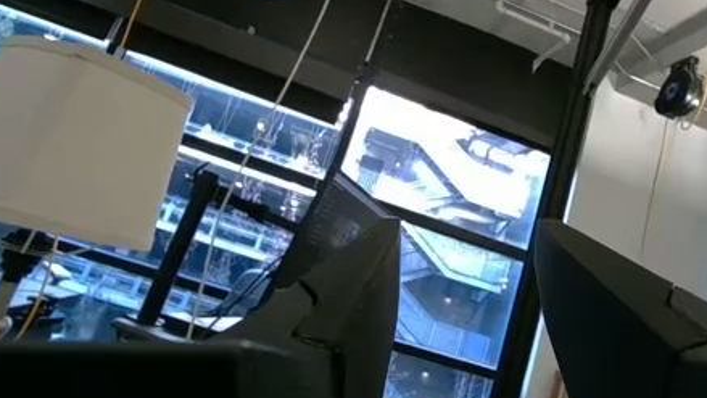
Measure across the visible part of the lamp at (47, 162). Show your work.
Real size ≈ 24.7 cm
Edge pixels: (11, 243), (98, 50)
Size in pixels = sqrt((98 - 11)^2 + (243 - 50)^2) = 212 px
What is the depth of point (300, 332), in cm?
6.0
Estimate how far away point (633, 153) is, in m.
3.50
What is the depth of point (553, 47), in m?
3.90
